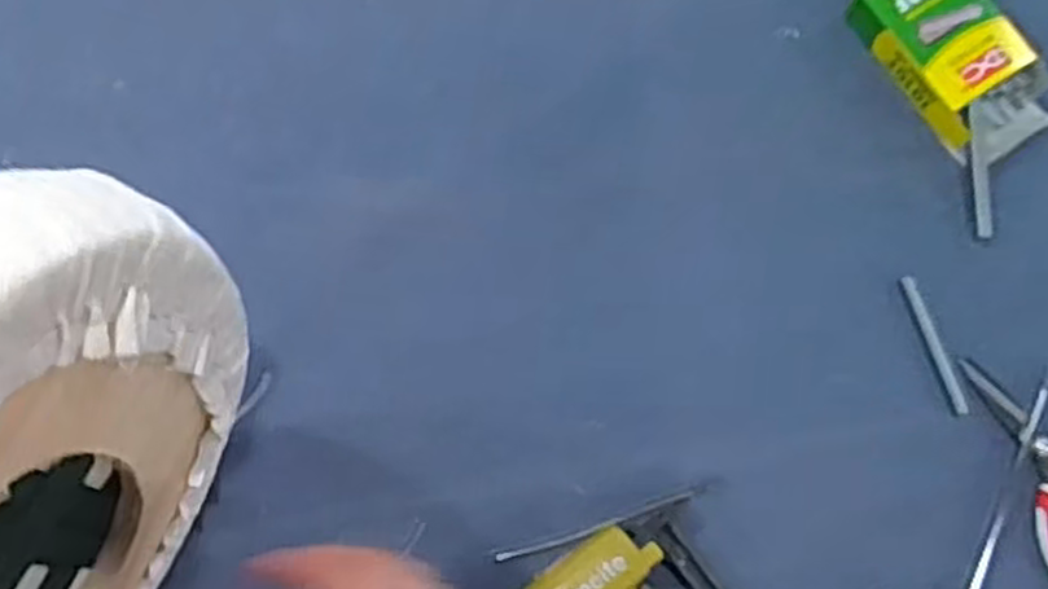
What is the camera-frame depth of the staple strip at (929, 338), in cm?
69.4
